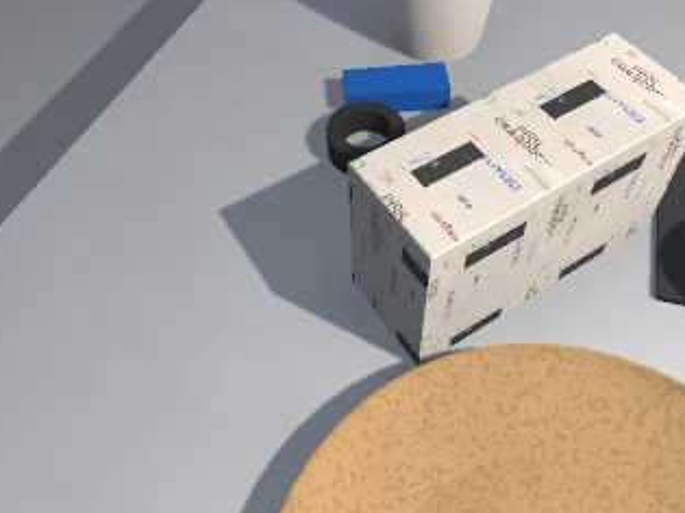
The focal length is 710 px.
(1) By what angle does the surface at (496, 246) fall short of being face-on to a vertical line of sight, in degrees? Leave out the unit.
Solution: 90
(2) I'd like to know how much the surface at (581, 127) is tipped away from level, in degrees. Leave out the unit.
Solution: 0
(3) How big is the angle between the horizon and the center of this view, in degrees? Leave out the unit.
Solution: 56
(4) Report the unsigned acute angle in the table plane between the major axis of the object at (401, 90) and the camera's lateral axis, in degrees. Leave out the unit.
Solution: 5
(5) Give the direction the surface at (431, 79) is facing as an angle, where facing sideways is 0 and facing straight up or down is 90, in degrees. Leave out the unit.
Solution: 88
